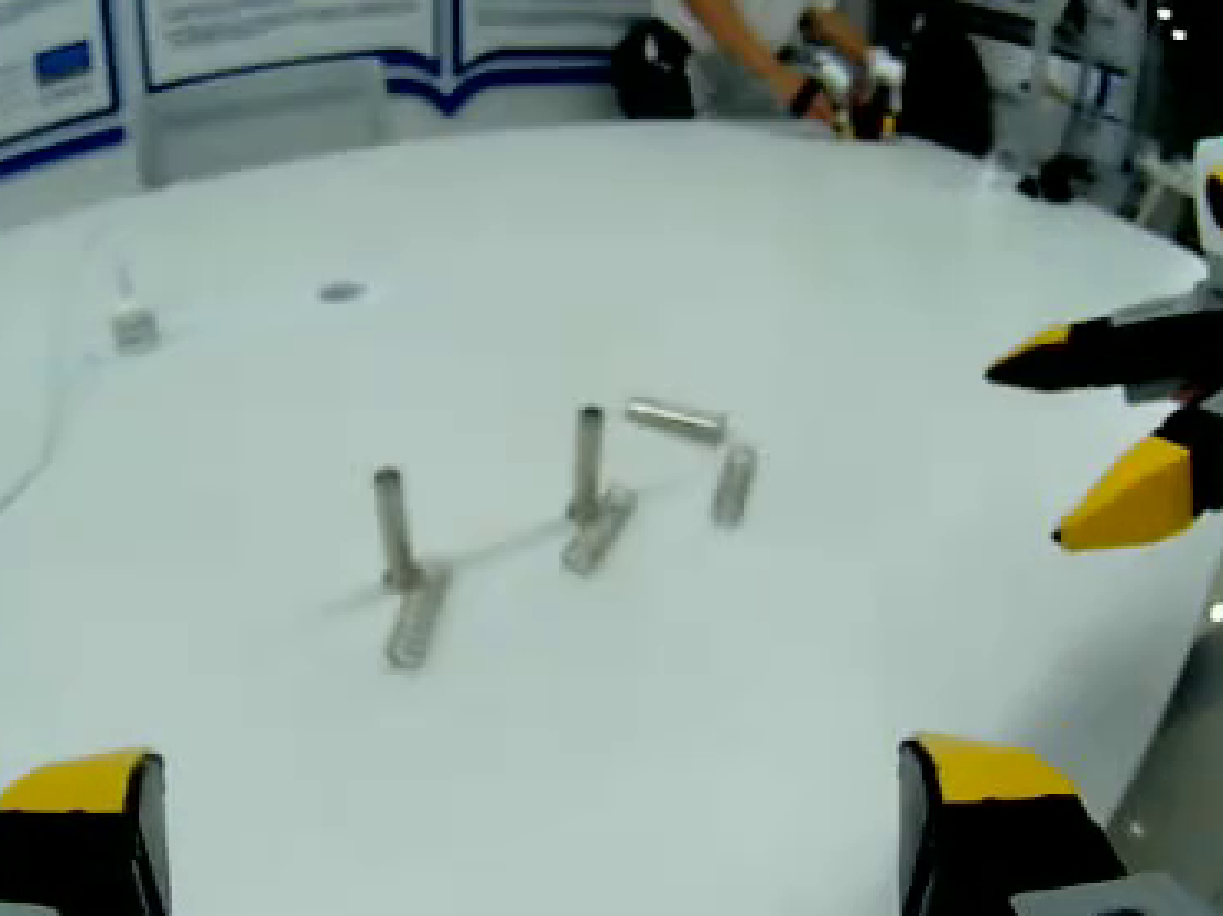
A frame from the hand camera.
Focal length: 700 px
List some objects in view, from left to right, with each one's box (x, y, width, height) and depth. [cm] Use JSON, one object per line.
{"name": "gray mesh chair", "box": [139, 60, 251, 128], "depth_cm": 100.6}
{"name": "metal cylinder", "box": [374, 466, 49, 126], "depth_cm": 28.8}
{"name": "metal cylinder", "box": [569, 407, 36, 119], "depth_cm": 32.5}
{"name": "metal cylinder", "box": [625, 397, 102, 49], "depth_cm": 39.3}
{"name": "metal cylinder", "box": [711, 443, 46, 86], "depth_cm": 35.4}
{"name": "black bag", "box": [899, 17, 96, 138], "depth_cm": 189.3}

